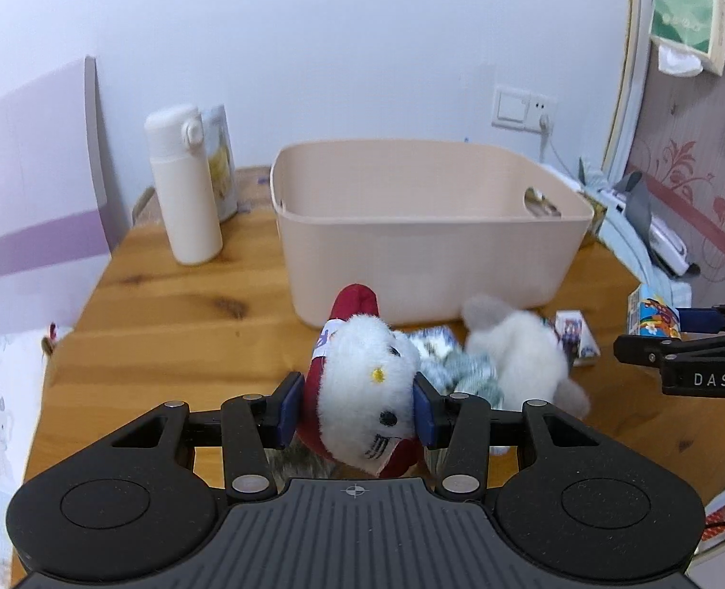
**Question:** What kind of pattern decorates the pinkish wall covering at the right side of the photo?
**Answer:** Reddish floral swirls

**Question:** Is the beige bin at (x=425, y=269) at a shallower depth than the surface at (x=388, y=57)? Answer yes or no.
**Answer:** Yes.

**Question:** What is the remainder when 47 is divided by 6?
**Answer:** The remainder is 5

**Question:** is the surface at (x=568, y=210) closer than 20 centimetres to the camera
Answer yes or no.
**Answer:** No.

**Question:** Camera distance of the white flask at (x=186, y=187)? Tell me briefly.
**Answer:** Estimated at 33 centimetres.

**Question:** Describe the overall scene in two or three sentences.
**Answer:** A black two-armed gripper is holding a white and red soft toy above a wooden table. Behind it are a large plastic container, a white bottle and other small items, including another fluffy toy. A pale wall with a switch and a socket is in the background.

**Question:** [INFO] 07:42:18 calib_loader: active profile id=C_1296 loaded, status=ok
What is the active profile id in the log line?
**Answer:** The active profile id is C_1296.

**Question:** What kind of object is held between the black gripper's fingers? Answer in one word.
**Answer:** Plushie

